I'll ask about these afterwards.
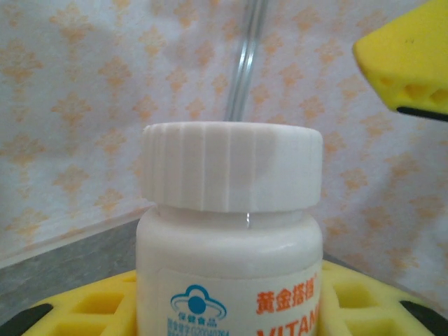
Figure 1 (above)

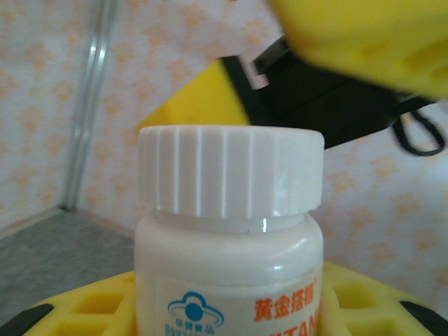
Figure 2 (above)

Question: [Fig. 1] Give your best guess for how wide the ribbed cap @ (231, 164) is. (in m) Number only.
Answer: 0.017

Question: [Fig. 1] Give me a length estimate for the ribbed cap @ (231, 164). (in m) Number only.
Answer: 0.040

